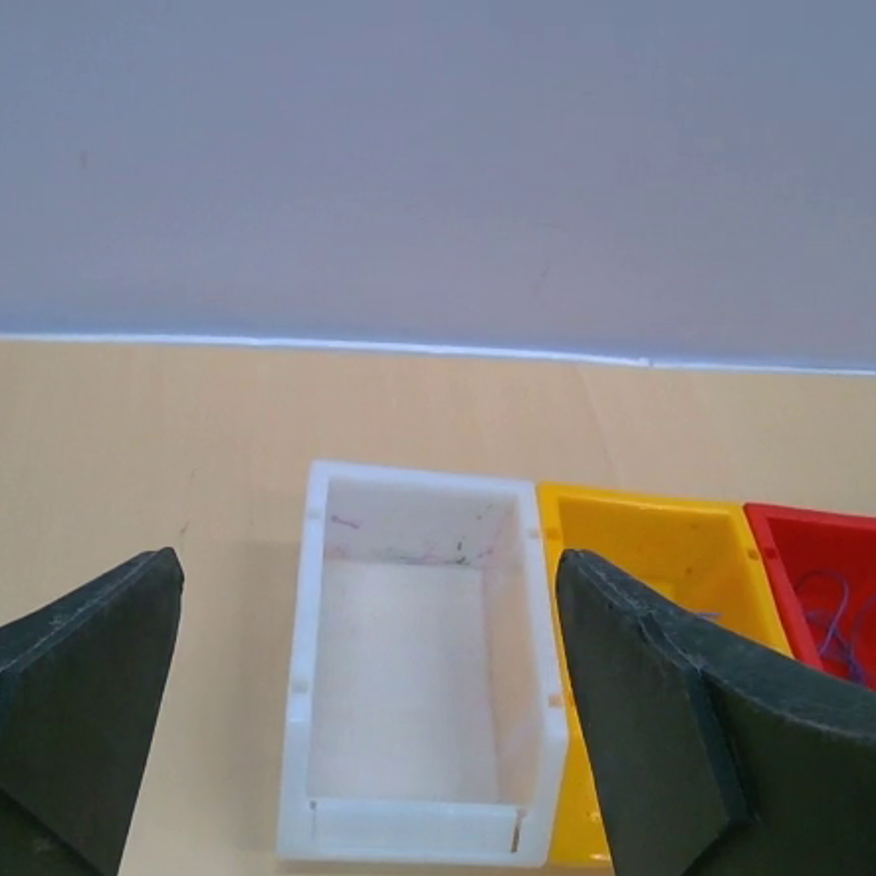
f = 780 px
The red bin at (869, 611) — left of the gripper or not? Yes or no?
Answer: no
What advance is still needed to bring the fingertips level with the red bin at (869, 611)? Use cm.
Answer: About 15.0 cm, forward only.
